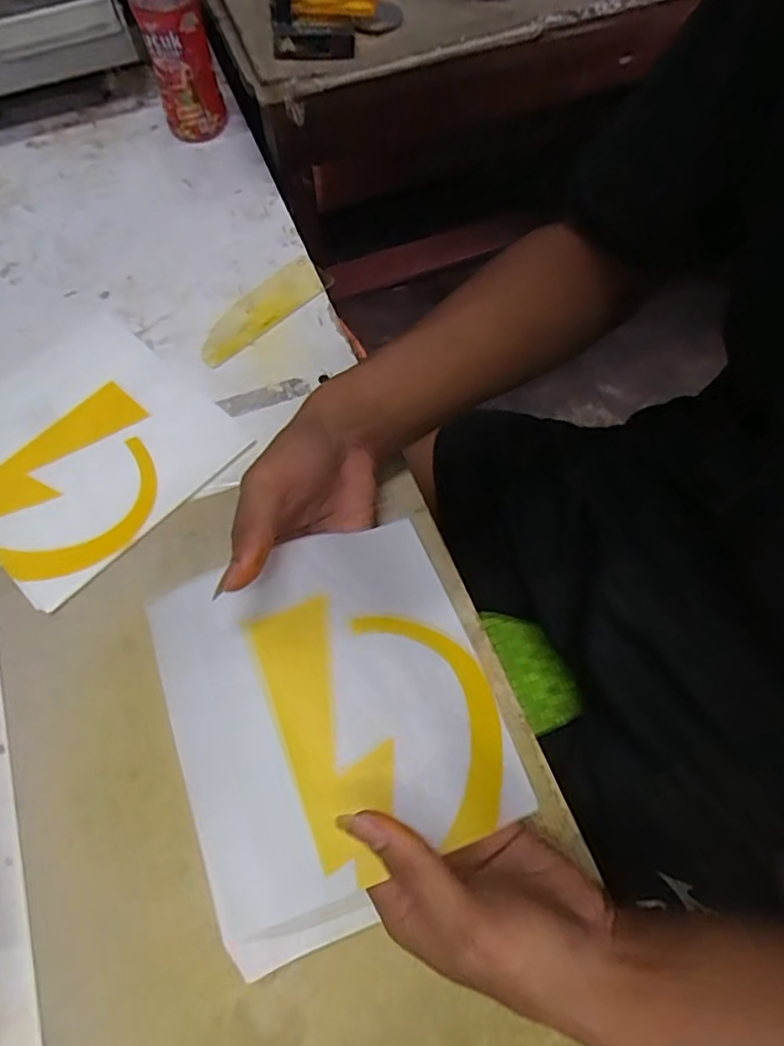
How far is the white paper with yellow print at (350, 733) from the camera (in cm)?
32.0
